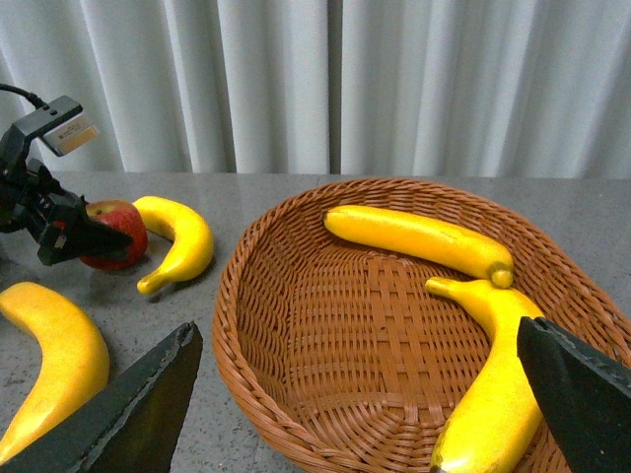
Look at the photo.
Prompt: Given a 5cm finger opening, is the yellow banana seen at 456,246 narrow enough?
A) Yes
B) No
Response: A)

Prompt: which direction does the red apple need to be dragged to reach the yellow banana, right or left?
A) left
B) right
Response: B)

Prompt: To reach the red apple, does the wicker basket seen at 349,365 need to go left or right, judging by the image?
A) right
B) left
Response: B)

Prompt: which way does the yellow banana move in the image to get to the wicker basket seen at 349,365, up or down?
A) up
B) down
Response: B)

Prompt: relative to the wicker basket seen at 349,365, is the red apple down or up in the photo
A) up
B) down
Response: A)

